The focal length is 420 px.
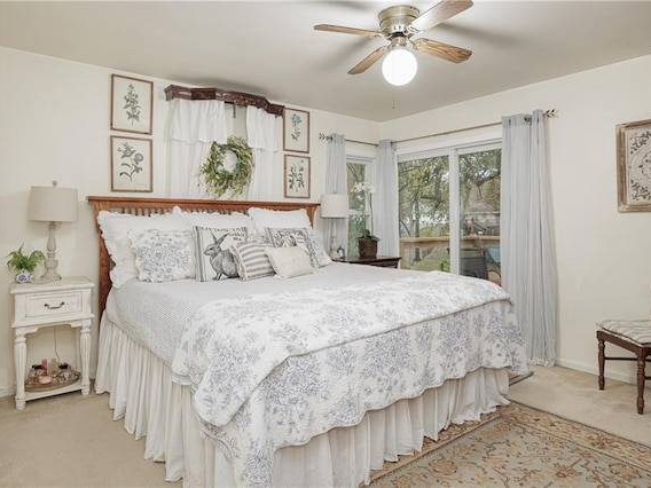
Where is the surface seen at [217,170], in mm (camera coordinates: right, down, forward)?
(-990, -674, 3838)

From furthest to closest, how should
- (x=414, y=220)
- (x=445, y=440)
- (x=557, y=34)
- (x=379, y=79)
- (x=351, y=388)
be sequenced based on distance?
(x=414, y=220) > (x=379, y=79) > (x=557, y=34) > (x=445, y=440) > (x=351, y=388)

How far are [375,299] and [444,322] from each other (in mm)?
461

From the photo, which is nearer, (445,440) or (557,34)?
(445,440)

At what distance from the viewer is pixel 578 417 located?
2789 mm

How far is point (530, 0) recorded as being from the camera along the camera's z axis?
248cm

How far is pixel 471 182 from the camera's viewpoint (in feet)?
15.2

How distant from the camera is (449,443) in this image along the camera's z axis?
240cm

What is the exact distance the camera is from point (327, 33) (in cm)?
283

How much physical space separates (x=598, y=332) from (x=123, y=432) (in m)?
3.35

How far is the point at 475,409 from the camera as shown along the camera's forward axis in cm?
269

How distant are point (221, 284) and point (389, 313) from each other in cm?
113

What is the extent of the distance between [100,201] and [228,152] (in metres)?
1.23

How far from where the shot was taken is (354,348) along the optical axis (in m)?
1.86

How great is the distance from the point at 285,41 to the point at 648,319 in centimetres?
343

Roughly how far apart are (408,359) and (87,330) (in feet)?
7.39

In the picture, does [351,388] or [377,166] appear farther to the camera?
[377,166]

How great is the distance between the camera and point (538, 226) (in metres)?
3.89

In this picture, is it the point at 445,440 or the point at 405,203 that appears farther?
the point at 405,203

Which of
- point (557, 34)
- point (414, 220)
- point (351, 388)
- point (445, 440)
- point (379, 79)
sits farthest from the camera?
point (414, 220)

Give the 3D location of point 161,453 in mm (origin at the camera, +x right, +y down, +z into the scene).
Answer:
(-856, 1087, 2176)

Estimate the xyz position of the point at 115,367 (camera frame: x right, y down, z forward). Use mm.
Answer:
(-1437, 842, 2847)

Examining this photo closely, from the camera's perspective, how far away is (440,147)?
480 cm
